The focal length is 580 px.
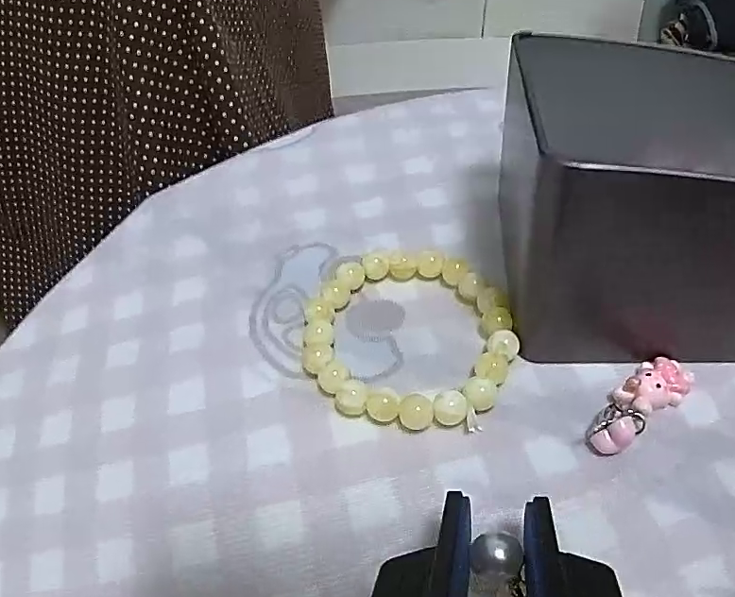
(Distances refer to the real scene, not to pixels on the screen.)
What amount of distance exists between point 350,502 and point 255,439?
3.3 centimetres

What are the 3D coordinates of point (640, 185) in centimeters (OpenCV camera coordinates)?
(6.0, -2.7, 11.8)

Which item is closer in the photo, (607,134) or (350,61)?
(607,134)

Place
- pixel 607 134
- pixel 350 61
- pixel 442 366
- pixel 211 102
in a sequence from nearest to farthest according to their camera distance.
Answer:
pixel 442 366, pixel 607 134, pixel 211 102, pixel 350 61

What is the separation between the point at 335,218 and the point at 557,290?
10.4 centimetres

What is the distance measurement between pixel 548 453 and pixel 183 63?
1.636 ft

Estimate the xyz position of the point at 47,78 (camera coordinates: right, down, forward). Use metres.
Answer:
(-0.332, -0.224, 0.492)

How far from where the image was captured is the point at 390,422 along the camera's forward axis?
0.155 m

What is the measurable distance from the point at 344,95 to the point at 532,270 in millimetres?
944

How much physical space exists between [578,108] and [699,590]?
0.550 ft

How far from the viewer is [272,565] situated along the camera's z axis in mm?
129

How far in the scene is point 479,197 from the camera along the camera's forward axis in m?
0.225

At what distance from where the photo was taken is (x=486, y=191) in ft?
0.746

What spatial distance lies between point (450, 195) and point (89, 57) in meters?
0.447

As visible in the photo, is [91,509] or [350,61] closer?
[91,509]

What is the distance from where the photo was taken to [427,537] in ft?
0.428

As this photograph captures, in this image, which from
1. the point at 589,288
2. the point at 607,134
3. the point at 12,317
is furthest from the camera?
the point at 12,317

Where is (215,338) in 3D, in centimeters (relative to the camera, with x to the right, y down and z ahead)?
(-5.0, 1.2, 18.5)

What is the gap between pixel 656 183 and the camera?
117mm

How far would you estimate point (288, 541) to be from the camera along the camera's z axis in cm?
13.3

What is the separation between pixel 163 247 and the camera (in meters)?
0.222

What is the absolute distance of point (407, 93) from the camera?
100.5 cm

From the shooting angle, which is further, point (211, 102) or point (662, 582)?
point (211, 102)
